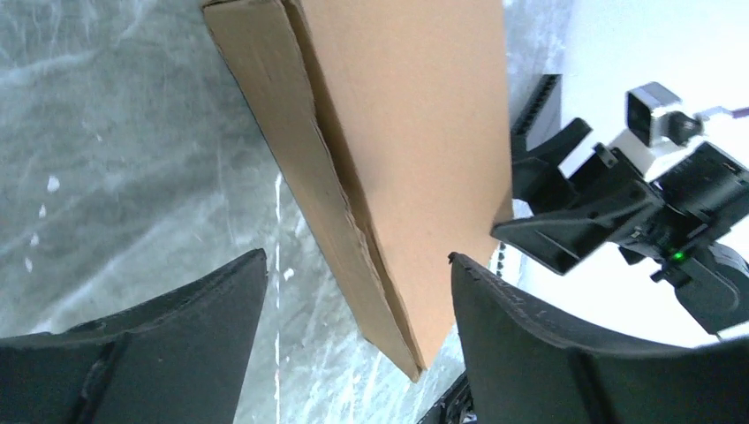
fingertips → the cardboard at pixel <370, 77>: 3.1 inches
